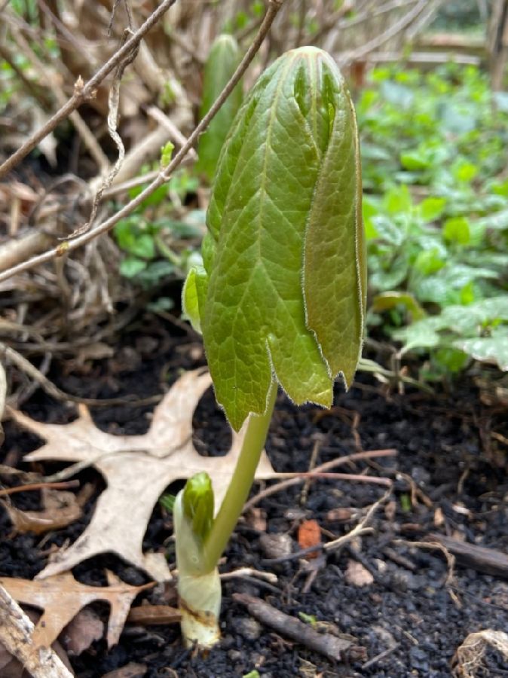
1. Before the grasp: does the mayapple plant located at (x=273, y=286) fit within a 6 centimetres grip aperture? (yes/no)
Yes.
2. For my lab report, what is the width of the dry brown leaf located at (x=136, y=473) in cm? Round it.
8
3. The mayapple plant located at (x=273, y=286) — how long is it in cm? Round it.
13
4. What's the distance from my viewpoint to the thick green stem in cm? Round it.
25
